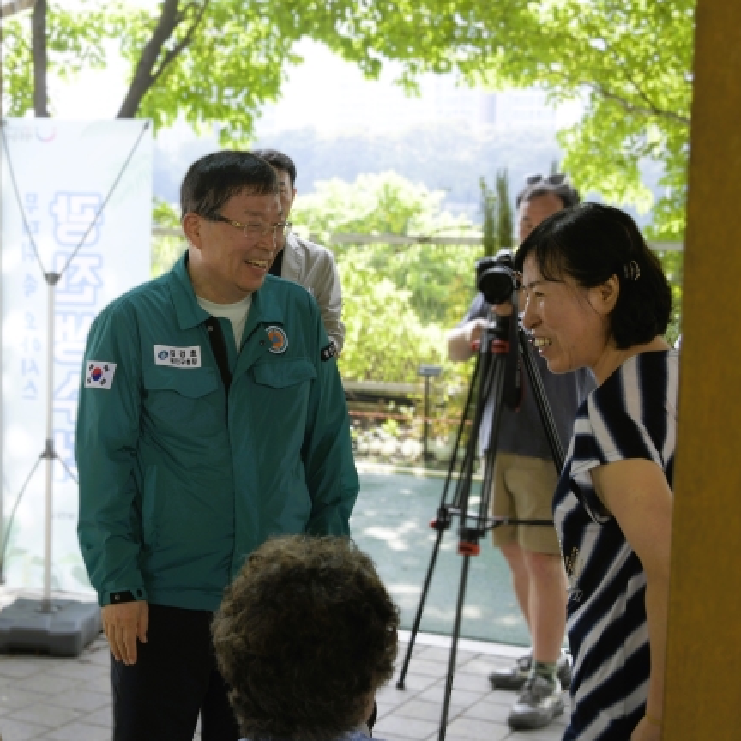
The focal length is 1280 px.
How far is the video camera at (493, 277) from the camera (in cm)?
378.5
